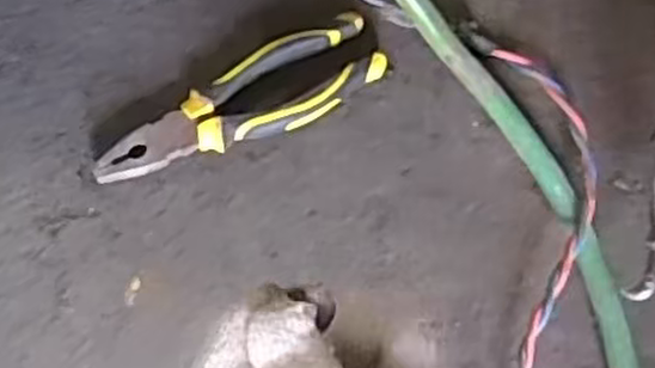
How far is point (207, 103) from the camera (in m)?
0.556
